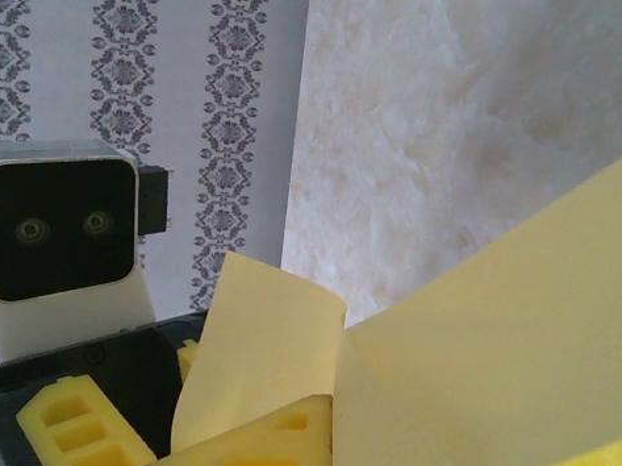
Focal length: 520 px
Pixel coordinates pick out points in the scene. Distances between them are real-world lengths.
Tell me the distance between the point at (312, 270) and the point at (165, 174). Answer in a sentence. It's about 40.2 cm.
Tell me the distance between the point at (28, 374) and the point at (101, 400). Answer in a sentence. It's about 3.4 cm.
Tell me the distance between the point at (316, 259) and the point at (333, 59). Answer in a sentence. It's about 21.1 cm.
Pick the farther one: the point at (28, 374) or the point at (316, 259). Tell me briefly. The point at (316, 259), I'd say.
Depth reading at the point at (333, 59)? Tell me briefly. Somewhere near 53.2 cm.
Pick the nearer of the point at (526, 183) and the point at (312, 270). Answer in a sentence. The point at (526, 183) is closer.
